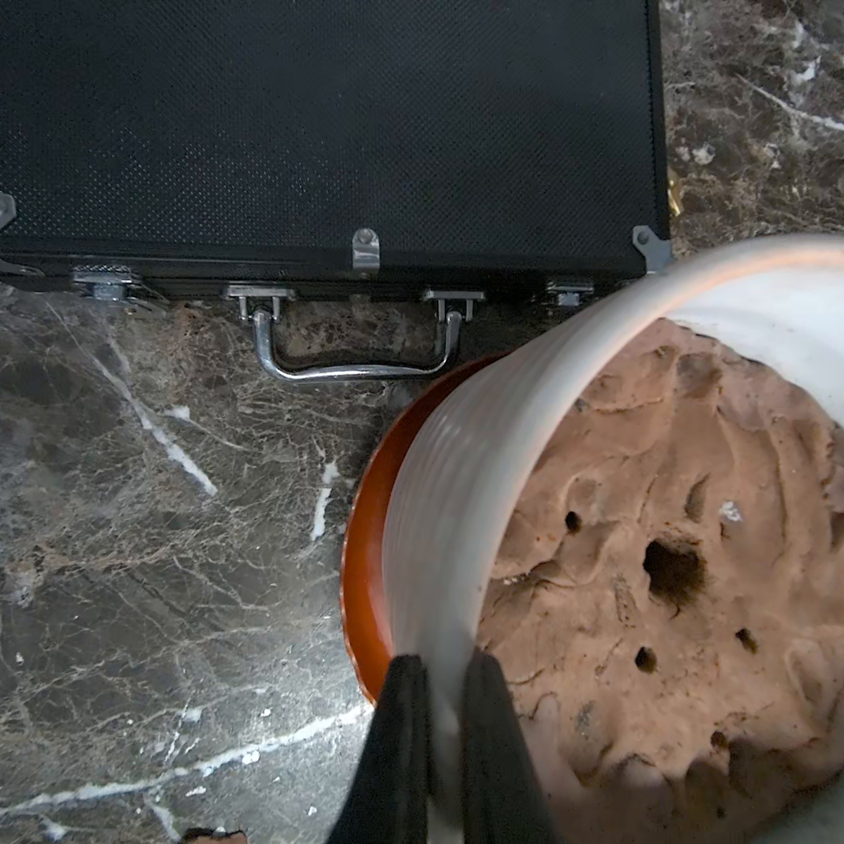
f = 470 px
1. Camera view: the lumpy brown mass left or right of the gripper?
A: right B: left
A
2. the flat black case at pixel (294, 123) less than 10 centimeters from the end effector fingertips
A: Yes B: No
B
3. Suppose you drive the end effector forward by 2 centimeters. Would you still come up short of the lumpy brown mass?
A: Yes B: No
A
